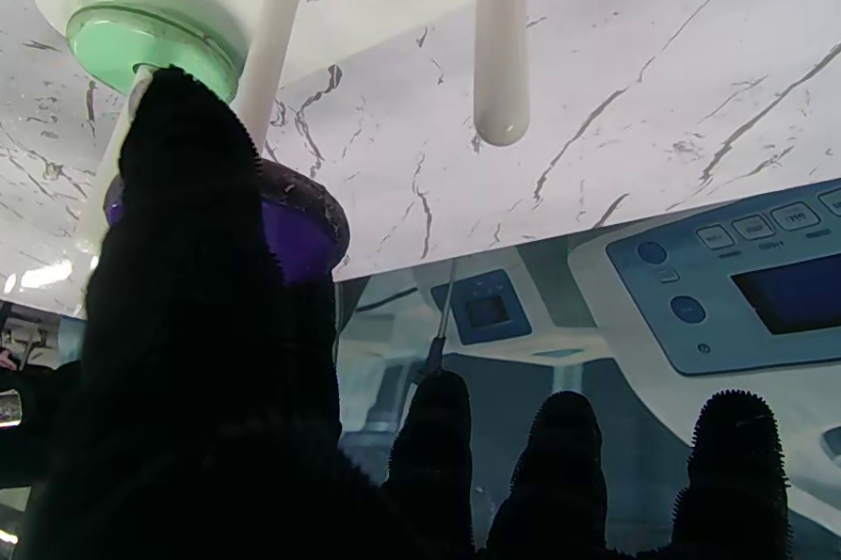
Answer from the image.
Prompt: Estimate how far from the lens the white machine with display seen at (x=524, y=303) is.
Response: Approx. 0.564m.

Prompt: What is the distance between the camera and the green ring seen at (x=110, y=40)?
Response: Approx. 0.178m.

